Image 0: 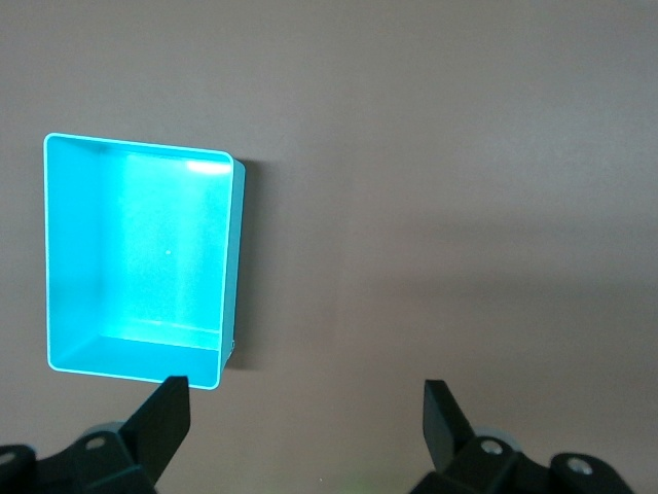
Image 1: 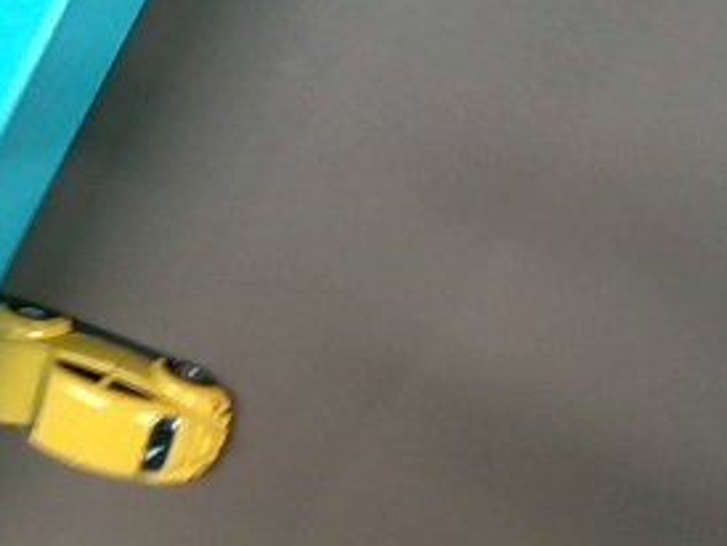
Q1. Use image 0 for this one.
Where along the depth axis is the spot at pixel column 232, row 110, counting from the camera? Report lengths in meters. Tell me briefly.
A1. About 0.580 m from the camera.

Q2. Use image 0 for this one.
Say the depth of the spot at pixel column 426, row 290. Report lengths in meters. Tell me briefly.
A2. 0.619 m, roughly.

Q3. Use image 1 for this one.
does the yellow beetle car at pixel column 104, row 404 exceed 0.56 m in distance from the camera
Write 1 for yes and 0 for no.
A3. 0

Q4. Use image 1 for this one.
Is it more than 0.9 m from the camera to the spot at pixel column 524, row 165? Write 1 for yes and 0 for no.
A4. 0

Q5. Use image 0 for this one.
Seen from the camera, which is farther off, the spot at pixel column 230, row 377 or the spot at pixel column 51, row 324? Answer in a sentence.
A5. The farther one is the spot at pixel column 230, row 377.

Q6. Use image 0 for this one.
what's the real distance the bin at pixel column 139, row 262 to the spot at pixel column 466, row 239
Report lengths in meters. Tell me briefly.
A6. Best guess: 0.507 m.

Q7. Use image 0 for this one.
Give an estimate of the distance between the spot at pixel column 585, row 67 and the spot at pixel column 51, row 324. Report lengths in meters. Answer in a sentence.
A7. I'd say 0.825 m.

